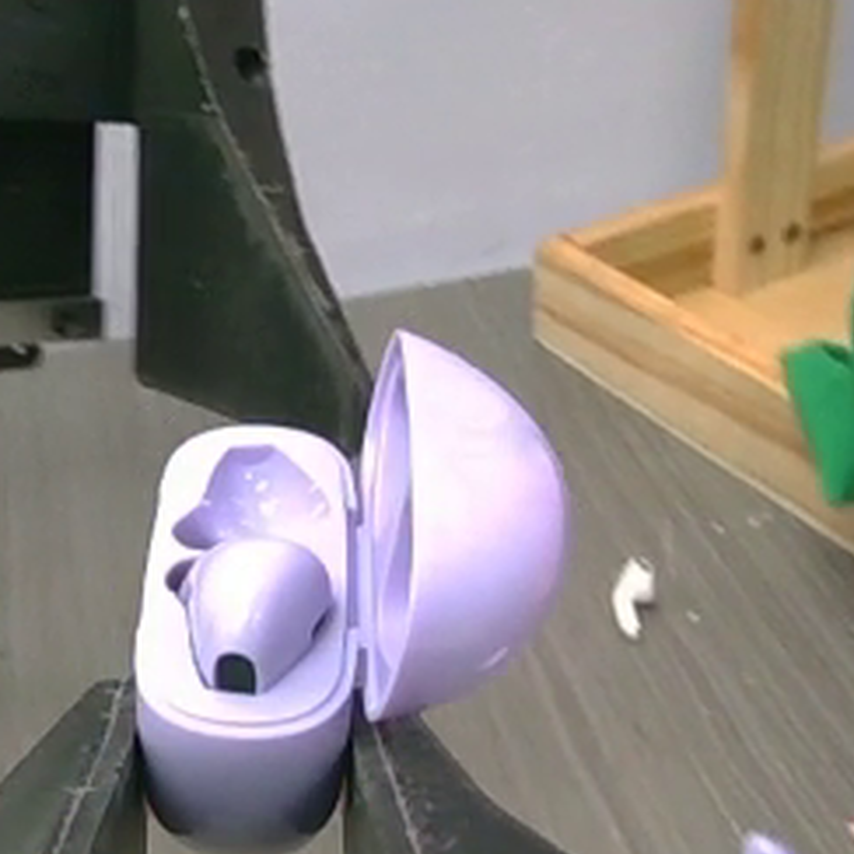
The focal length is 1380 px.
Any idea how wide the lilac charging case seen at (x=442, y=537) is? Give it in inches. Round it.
2in
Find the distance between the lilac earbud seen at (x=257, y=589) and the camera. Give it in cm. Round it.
12cm
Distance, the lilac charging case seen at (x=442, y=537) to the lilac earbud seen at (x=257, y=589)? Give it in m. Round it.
0.02m
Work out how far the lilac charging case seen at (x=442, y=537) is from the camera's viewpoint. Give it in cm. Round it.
12cm
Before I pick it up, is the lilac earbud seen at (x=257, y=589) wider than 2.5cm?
nope
